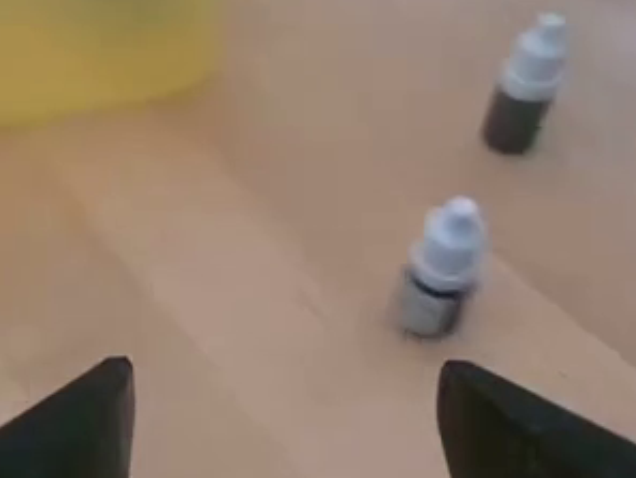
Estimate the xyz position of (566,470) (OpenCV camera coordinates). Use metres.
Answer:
(0.026, 0.024, 0.075)

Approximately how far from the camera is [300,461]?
7.02 inches

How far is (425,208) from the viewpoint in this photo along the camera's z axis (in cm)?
23.6

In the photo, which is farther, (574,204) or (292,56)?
(292,56)

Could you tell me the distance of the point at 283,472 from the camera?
0.176 metres

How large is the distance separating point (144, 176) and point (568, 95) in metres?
0.162

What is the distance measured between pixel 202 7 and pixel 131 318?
4.39 inches

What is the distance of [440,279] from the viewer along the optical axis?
182 mm

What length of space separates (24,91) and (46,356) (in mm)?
99

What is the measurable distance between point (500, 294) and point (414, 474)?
64 mm

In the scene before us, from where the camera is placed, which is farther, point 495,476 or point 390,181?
point 390,181

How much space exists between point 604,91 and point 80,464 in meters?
0.262

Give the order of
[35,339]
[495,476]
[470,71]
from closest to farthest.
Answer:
[495,476]
[35,339]
[470,71]

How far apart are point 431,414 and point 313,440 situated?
0.033 m

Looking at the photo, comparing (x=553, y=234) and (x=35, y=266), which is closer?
(x=35, y=266)

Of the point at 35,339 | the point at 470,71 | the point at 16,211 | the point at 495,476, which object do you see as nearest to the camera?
the point at 495,476

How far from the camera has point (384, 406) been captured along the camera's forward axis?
19.0cm

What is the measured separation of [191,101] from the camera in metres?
0.264

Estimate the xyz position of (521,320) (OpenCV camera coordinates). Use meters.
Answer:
(0.059, 0.024, 0.210)

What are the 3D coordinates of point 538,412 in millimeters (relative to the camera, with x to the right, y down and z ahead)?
(26, 21, 84)

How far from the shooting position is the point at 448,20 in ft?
0.995

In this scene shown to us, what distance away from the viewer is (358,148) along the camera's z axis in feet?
0.829

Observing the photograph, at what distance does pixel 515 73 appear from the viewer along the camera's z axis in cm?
23.2
